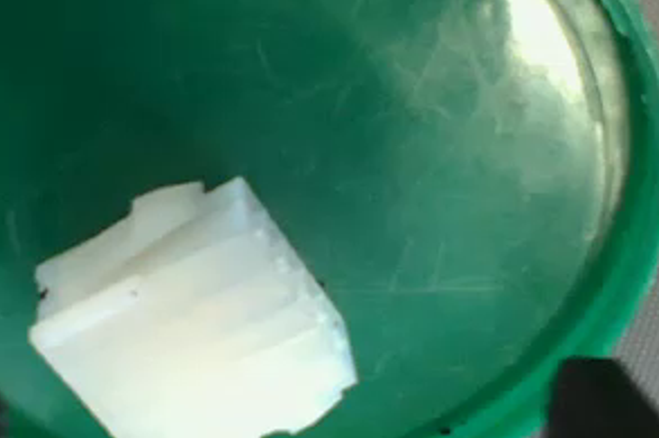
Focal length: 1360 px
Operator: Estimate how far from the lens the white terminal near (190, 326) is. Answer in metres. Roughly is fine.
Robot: I'd estimate 0.14 m.
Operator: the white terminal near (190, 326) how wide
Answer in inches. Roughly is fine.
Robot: About 1 in.
